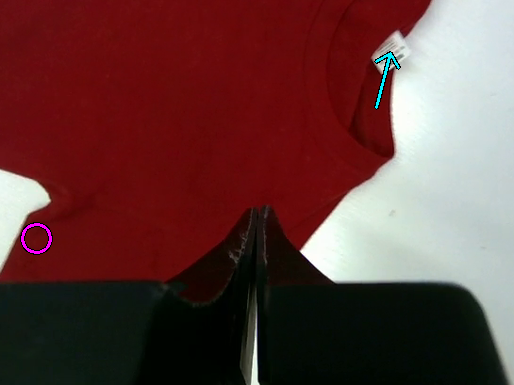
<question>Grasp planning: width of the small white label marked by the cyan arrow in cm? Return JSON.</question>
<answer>{"answer_cm": 1.9}</answer>
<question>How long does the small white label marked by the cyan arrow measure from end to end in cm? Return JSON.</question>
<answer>{"answer_cm": 2.7}</answer>
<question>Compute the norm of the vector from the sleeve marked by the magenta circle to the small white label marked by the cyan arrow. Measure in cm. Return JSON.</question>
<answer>{"answer_cm": 34.2}</answer>
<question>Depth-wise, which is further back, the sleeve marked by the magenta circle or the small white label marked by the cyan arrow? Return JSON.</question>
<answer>{"answer": "sleeve"}</answer>
